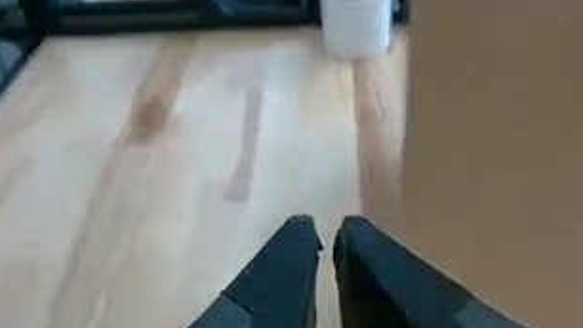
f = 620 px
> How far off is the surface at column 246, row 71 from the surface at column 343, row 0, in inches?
approximately 4.9 in
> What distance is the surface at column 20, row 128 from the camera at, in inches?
approximately 23.6 in
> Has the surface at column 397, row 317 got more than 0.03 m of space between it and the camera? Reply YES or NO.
YES
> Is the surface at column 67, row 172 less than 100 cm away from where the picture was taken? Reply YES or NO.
YES
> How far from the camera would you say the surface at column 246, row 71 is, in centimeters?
approximately 65.0 cm
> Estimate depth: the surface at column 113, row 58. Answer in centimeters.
approximately 69.7 cm
